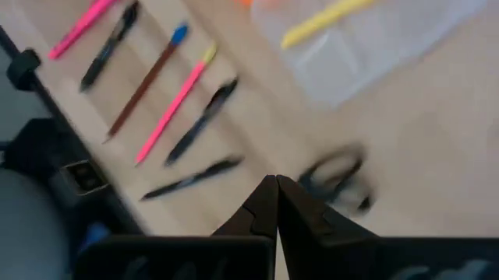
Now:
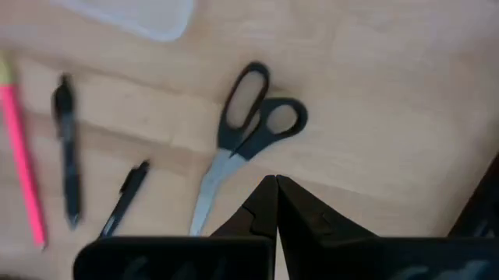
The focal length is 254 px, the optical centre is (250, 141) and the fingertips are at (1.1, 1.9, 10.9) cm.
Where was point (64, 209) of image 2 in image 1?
[168, 152]
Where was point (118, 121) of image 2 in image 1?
[244, 122]
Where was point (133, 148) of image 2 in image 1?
[239, 144]
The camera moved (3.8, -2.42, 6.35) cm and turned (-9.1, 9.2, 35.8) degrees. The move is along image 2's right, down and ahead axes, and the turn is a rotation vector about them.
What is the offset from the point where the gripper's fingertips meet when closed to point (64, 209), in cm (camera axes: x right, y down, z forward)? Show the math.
Same point in image 1: (168, 152)
Lens distortion: small
Corrected for the turn = (168, 152) rotated by (9.1, -9.2, -35.8) degrees = (135, 175)
Disparity in x = 135 - 64 = 71 px
Pixels from centre = 135 - 250 = -115 px
Depth = (focal length · move right - pixels from centre · move ahead) / disparity = (254 · 3.8 - (-115) · 6.35) / 71 = (965.2 - (-730.25)) / 71 = 1695.45 / 71 = 23.9 cm
Right of the camera ≈ -17.8 cm
Down from the camera ≈ 6.5 cm
From the fingertips = (right, down, depth) - fingertips = (-17.8, 6.5, 23.9) - (1.1, 1.9, 10.9) = (-18.9, 4.6, 13.0) cm
Between the fingers? no
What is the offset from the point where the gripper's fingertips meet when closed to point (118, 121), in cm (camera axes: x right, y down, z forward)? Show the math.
Same point in image 1: (244, 122)
Lens distortion: small
Corrected for the turn = (244, 122) rotated by (9.1, -9.2, -35.8) degrees = (182, 103)
Disparity in x = 182 - 118 = 64 px
Pixels from centre = 182 - 250 = -68 px
Depth = (focal length · move right - pixels from centre · move ahead) / disparity = (254 · 3.8 - (-68) · 6.35) / 64 = (965.2 - (-431.8)) / 64 = 1397 / 64 = 21.8 cm
Right of the camera = (x - centre x) · depth / focal length = (118 - 250) · 21.8 / 254 = -11.3 cm
Down from the camera = (y - centre y) · depth / focal length = (121 - 141) · 21.8 / 254 = -1.7 cm
From the fingertips = (right, down, depth) - fingertips = (-11.3, -1.7, 21.8) - (1.1, 1.9, 10.9) = (-12.4, -3.6, 10.9) cm
Between the fingers? no
